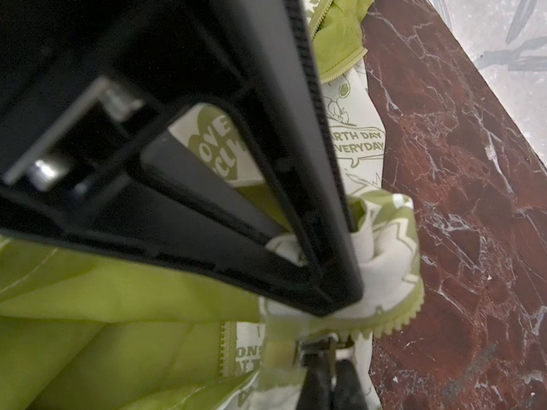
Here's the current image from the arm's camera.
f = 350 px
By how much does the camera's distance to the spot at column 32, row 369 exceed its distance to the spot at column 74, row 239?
9.2 centimetres

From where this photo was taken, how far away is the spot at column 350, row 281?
8.5 centimetres

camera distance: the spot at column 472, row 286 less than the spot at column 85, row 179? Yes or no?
No

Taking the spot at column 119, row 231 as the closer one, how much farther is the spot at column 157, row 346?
14.5 centimetres

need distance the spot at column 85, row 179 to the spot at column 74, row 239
1.2 centimetres

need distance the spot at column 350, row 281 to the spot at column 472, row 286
31.2 centimetres

